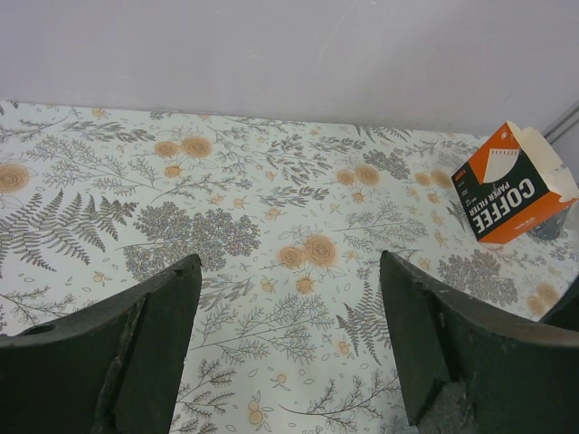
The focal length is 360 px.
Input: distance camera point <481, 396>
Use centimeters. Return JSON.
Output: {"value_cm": 7.0}
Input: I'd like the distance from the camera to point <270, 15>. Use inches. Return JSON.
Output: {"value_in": 17.2}
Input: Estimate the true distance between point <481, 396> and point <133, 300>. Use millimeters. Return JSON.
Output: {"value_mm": 85}
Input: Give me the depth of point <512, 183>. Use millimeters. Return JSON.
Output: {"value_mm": 500}
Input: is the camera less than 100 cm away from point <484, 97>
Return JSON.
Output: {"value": true}
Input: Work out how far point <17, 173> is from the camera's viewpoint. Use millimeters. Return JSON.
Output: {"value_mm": 392}
